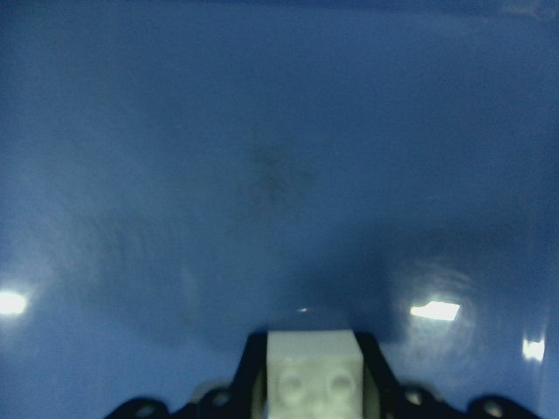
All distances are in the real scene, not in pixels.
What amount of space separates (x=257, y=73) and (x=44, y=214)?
0.088 meters

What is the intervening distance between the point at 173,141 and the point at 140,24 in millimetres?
40

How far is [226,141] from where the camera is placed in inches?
5.45

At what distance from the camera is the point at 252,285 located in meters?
0.146

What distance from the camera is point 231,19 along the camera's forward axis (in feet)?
0.437

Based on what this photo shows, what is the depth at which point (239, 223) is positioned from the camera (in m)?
0.142

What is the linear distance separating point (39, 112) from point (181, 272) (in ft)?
0.238

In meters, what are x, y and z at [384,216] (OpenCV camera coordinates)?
(0.036, 0.003, 0.143)

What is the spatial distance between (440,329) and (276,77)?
4.27 inches

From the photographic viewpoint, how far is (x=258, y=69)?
13.5 cm

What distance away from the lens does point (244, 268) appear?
145 mm

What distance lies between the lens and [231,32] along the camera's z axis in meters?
0.134

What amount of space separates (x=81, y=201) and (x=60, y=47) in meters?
0.051

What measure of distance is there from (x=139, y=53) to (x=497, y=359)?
6.64 inches

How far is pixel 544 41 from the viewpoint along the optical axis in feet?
0.444

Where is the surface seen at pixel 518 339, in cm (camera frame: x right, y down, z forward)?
(8.8, 4.9, 15.0)

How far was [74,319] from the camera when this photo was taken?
146 millimetres

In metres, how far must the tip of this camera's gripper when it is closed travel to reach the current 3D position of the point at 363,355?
0.027

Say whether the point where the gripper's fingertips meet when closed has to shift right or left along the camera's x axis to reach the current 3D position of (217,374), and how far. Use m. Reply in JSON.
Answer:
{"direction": "left", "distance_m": 0.036}

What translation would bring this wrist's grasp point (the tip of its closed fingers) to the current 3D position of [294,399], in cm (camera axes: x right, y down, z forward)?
(-0.8, 0.2, -3.1)

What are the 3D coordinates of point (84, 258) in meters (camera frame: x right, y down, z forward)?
(-0.071, 0.018, 0.143)
